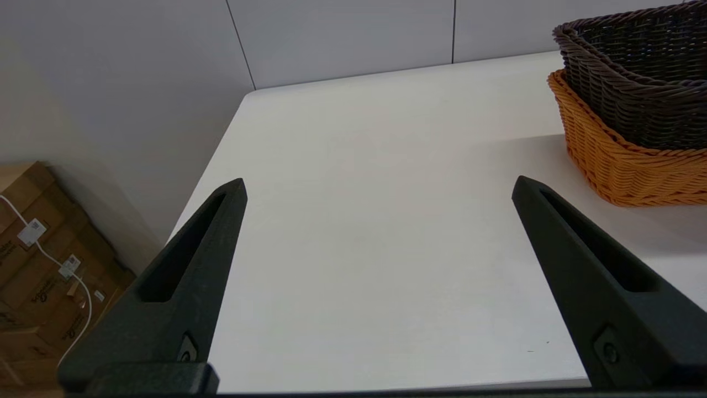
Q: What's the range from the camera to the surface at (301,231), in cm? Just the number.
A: 40.1
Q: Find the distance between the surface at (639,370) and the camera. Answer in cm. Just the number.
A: 6.8
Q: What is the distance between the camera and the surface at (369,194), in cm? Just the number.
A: 43.6
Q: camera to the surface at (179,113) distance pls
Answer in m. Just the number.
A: 0.769
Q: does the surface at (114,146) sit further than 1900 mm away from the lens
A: No
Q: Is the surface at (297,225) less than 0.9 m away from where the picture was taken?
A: Yes
